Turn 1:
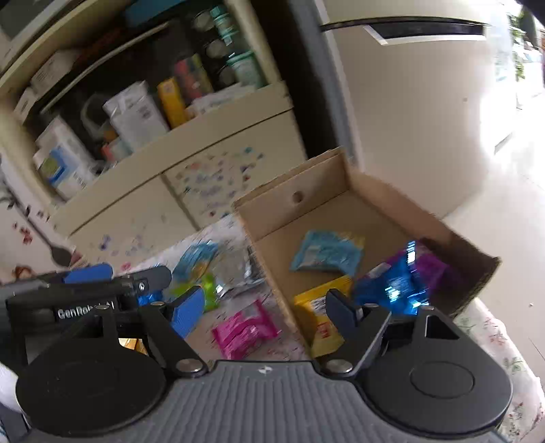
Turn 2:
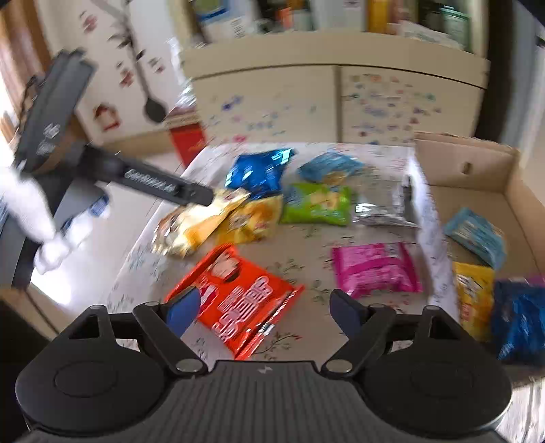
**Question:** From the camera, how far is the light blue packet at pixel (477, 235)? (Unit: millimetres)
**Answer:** about 212 mm

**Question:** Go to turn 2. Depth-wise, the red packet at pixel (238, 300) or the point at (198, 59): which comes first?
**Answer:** the red packet at pixel (238, 300)

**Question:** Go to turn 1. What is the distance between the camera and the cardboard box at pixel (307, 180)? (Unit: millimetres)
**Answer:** about 338 mm

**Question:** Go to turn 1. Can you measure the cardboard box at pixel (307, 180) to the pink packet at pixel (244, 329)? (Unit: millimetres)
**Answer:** about 208 mm

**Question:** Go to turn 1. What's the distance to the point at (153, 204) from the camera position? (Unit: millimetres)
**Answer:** about 418 mm

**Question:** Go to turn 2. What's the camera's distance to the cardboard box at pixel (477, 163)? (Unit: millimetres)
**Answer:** about 225 mm

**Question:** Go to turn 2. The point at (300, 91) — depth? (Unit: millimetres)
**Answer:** about 349 mm

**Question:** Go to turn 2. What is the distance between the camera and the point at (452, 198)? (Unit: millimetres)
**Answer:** about 257 mm

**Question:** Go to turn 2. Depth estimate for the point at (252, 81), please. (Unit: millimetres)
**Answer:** about 354 mm

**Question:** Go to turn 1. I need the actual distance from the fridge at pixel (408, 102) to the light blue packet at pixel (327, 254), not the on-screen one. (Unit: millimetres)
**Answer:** about 278 mm

